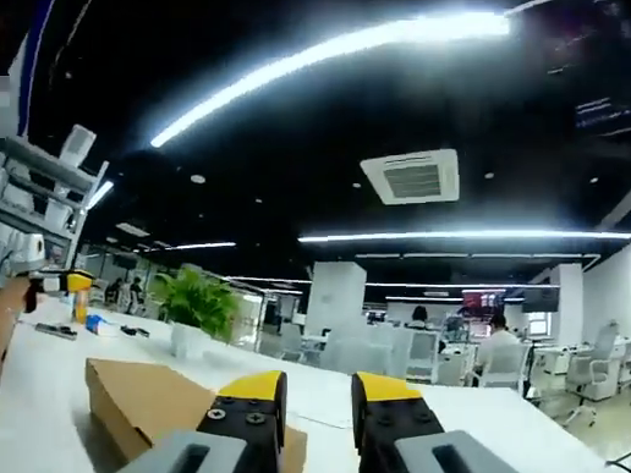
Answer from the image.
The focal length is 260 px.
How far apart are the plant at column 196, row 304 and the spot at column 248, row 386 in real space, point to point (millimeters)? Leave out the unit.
834
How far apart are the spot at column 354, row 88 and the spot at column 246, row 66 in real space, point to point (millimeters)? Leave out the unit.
906
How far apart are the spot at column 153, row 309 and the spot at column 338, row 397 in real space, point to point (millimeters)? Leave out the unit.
5151
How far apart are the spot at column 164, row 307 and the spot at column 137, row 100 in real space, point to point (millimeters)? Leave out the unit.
2476
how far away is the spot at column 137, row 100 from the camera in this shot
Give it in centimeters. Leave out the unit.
196.7
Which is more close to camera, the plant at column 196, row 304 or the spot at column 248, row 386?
spot at column 248, row 386
